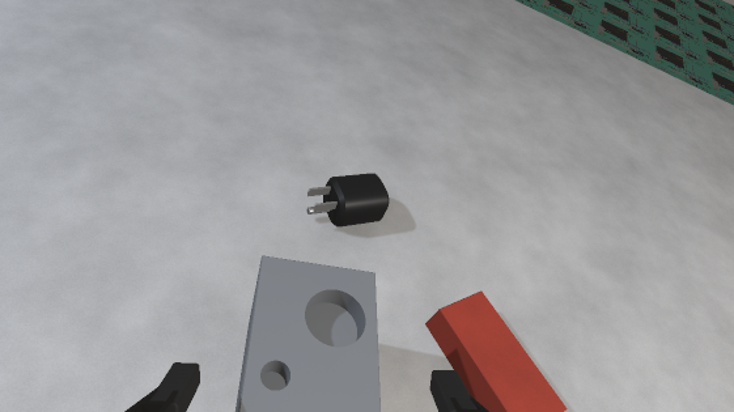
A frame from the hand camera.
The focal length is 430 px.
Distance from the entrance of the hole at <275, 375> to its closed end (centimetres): 1.2 centimeters
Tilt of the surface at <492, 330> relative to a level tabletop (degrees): 0°
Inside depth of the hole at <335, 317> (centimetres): 1.2 centimeters
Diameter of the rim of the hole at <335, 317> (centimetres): 2.5 centimeters
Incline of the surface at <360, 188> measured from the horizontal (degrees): 2°
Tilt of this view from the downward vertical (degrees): 44°
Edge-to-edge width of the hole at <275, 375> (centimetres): 1.1 centimeters
